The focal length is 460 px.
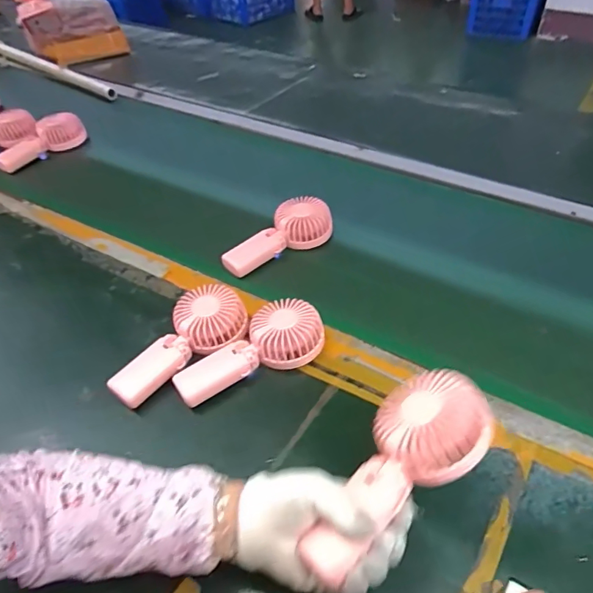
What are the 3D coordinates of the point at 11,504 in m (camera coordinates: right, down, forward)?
(-0.201, 0.147, 0.318)

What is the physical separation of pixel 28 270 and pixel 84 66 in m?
0.82

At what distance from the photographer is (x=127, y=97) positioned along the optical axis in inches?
45.06

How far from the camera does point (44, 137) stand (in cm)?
94.8

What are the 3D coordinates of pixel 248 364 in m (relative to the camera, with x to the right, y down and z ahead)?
(-0.054, 0.079, 0.519)

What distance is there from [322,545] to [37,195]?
841mm

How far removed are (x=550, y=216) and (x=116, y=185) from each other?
758mm

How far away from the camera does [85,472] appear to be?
369mm

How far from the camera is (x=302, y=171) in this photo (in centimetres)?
86.9

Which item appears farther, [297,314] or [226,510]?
[297,314]

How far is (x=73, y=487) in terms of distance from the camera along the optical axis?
0.36 meters

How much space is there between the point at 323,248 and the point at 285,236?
6.2 cm

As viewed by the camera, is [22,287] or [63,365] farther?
[22,287]

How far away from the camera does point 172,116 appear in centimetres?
108.1

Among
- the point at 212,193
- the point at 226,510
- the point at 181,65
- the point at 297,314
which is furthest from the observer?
the point at 181,65

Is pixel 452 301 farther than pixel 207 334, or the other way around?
pixel 452 301

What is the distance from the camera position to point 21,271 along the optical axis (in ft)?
2.31

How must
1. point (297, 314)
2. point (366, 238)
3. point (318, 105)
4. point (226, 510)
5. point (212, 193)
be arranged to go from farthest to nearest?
point (318, 105), point (212, 193), point (366, 238), point (297, 314), point (226, 510)

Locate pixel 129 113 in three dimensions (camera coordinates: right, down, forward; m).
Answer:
(-0.377, -0.408, 1.121)

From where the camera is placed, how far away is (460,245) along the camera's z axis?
746 mm

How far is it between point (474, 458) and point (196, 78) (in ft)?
3.86

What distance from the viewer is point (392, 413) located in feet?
1.19

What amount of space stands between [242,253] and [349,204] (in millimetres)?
239
